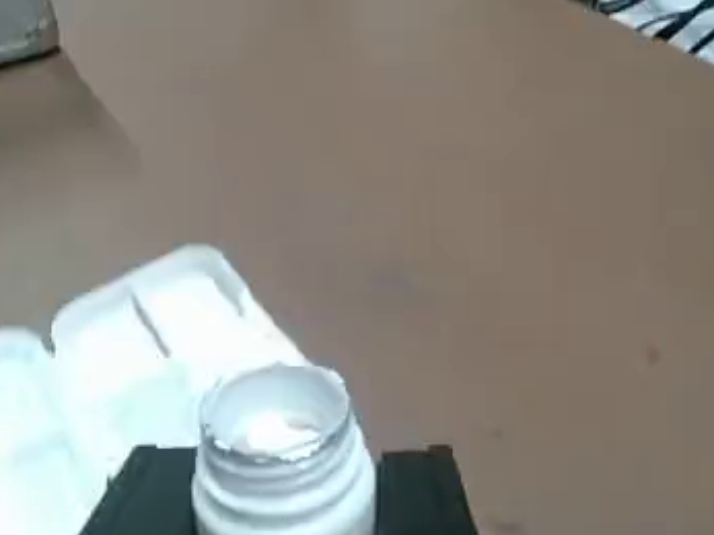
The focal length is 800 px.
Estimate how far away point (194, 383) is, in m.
0.287
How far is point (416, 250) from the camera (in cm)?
37.3
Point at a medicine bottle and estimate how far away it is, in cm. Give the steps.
Position in the image: (276, 482)
Edges: (196, 525), (373, 525)
Apparent span = 373 - 196 = 177 px
Actual span ≈ 2.7 cm
Distance = focal length * actual span / apparent span = 800 * 2.7 / 177 = 12.2 cm
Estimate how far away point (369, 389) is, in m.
0.310
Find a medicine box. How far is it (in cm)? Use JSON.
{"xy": [29, 400], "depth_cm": 28.8}
